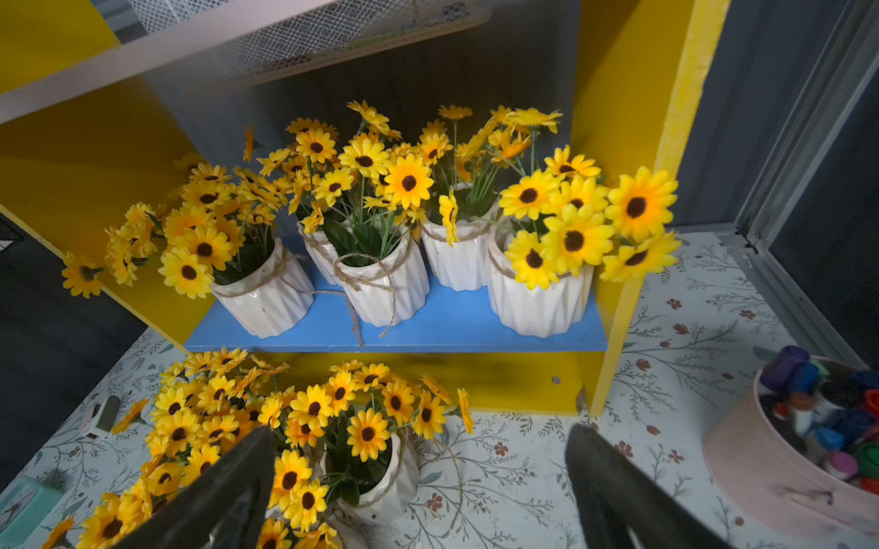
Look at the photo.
How far is the sunflower pot located at <386, 298> from where the picture was taken (inches)? -> ~12.0 inches
Forward distance along the gripper's pointing direction, fingertips to the white pot located at <273, 305> (inches)? -> ~9.0 inches
Determine whether the blue board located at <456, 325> is positioned to the right of the gripper in the frame. -> yes
In order to align with the sunflower pot located at <386, 298>, should the arm translate left or right? -> left
Left or right of the claw is the white pot located at <273, 305>? -> left
Tool tip moves 10 inches along its heading. Still short of the blue board afterwards? -> no
